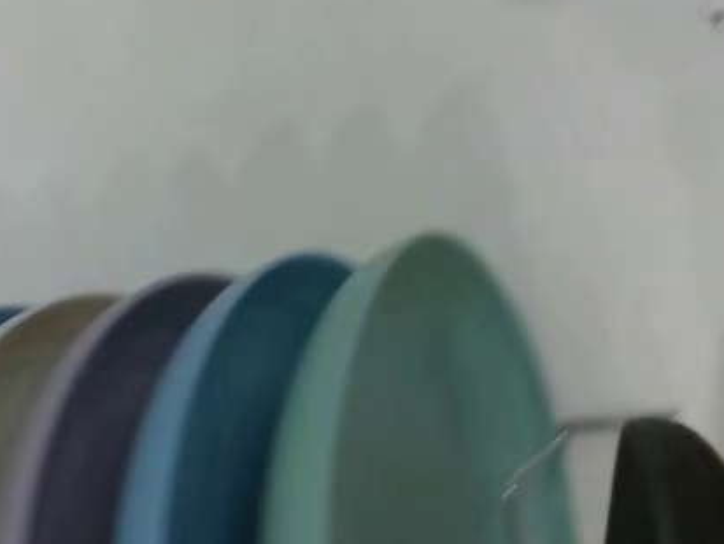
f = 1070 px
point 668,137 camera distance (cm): 39
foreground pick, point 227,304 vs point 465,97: point 227,304
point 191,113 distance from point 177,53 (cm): 3
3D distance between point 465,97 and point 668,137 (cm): 8
